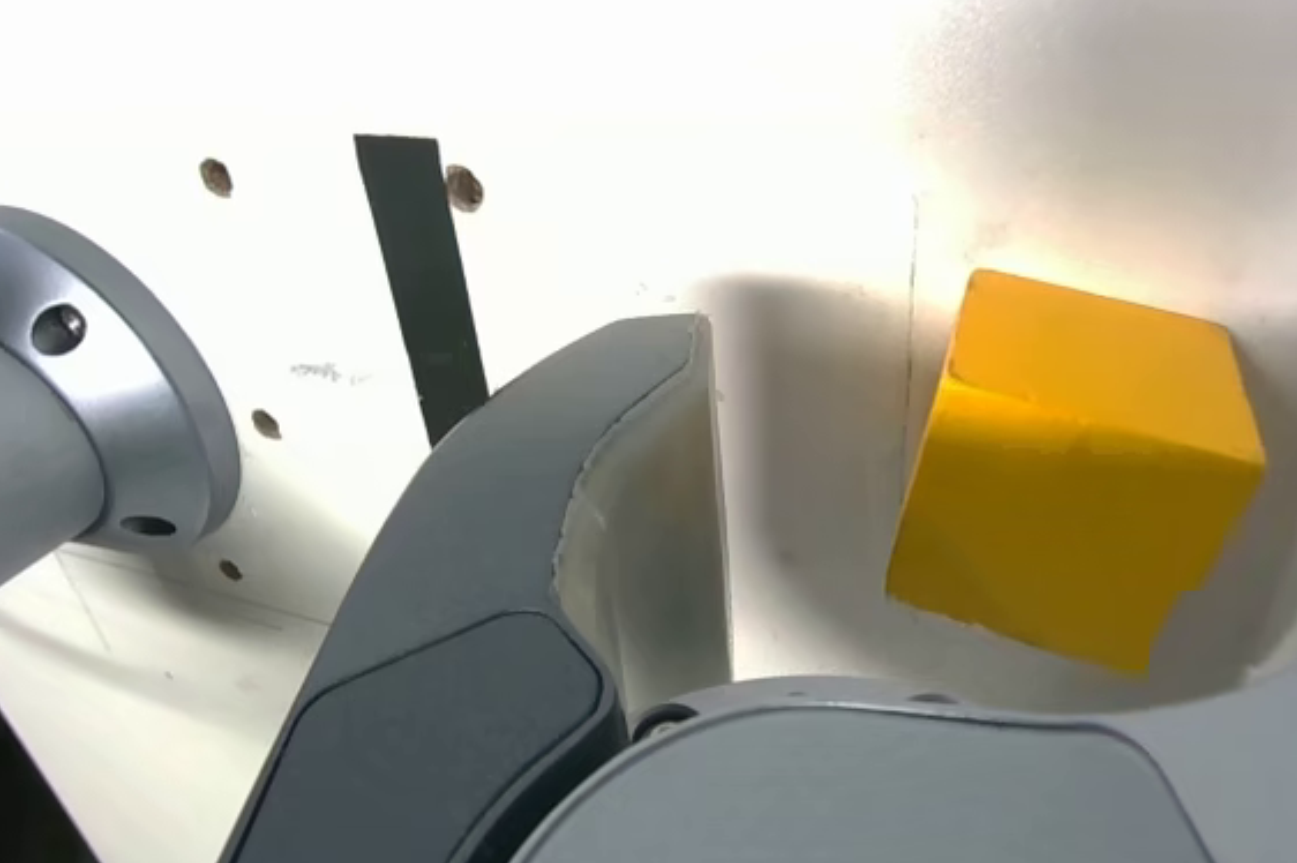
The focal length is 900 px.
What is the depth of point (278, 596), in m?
0.28
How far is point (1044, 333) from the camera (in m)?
0.13
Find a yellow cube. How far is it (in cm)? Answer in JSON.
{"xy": [1092, 458], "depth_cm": 11.5}
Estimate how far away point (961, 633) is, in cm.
19.0
